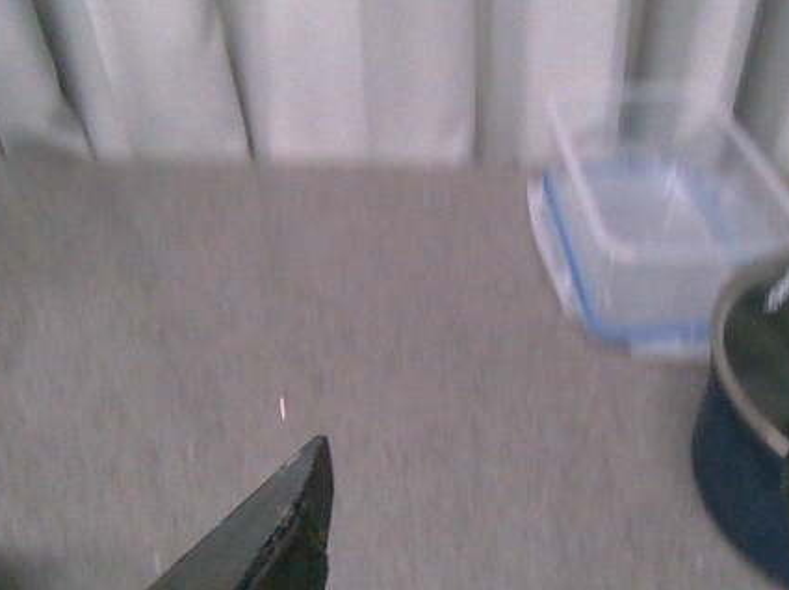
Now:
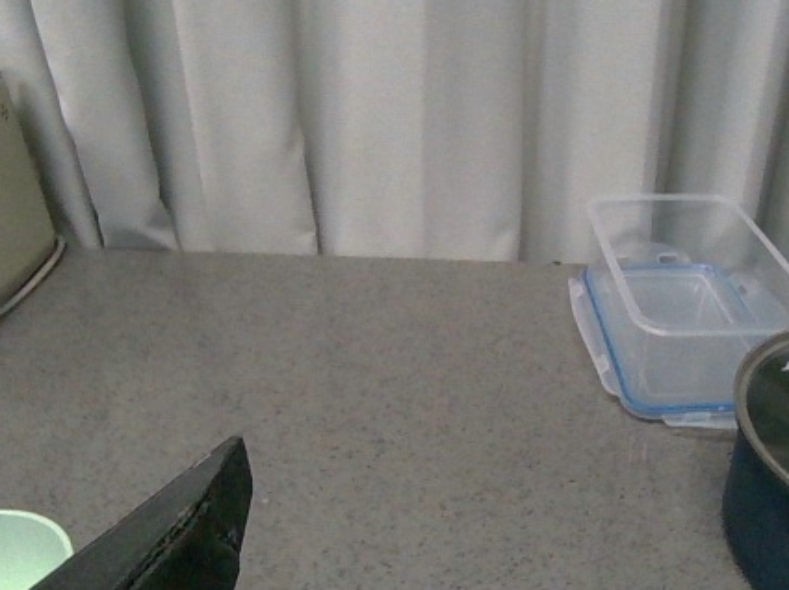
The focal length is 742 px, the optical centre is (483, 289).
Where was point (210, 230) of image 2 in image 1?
[124, 133]
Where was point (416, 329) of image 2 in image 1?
[360, 244]
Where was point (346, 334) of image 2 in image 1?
[282, 252]
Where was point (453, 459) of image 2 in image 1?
[401, 396]
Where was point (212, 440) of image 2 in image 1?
[132, 381]
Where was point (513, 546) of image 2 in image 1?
[465, 495]
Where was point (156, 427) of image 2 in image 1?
[69, 367]
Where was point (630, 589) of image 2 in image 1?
[592, 539]
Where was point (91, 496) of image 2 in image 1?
out of view
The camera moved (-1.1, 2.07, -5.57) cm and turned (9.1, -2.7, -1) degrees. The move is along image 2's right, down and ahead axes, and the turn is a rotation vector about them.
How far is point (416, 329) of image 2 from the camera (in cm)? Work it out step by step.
Same point in image 1: (360, 244)
Lens distortion: small
With the camera's turn undone = (360, 244) rotated by (-9.1, 2.7, 1) degrees = (395, 360)
Parallax in y = 360 - 329 = 31 px
Pixels from centre = 360 - 289 = 71 px
Depth = (focal length * move down - pixels from centre * move ahead) / parallax = (742 * 2.07 - 71 * (-5.57)) / 31 = (1535.94 - (-395.47)) / 31 = 1931.41 / 31 = 62.3 cm
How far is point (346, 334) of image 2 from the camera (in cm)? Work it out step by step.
Same point in image 1: (282, 252)
Lens distortion: small
With the camera's turn undone = (282, 252) rotated by (-9.1, 2.7, 1) degrees = (318, 367)
Parallax in y = 367 - 334 = 33 px
Pixels from centre = 367 - 289 = 78 px
Depth = (focal length * move down - pixels from centre * move ahead) / parallax = (742 * 2.07 - 78 * (-5.57)) / 33 = (1535.94 - (-434.46)) / 33 = 1970.4 / 33 = 59.7 cm
